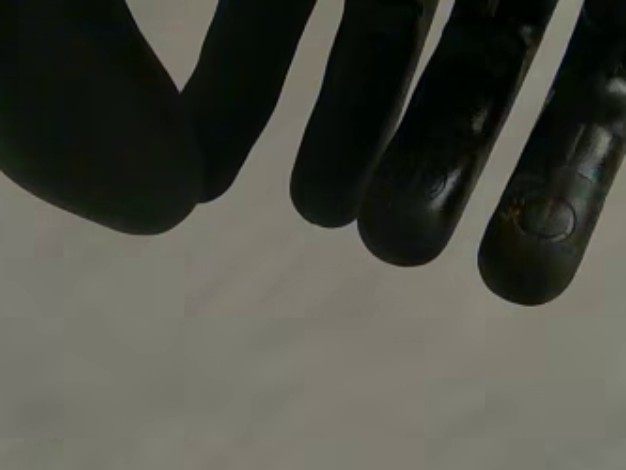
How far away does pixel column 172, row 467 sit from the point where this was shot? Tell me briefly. 57.7 cm from the camera.
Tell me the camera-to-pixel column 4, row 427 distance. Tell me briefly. Close to 56.2 cm.
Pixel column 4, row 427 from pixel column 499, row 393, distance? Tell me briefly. roughly 39.2 cm
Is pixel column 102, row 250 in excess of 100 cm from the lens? no
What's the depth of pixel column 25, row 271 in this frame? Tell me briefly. Looks like 55.2 cm.
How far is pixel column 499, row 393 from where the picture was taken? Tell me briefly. The camera is 59.5 cm from pixel column 499, row 393.
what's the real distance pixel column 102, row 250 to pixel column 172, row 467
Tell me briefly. approx 18.0 cm
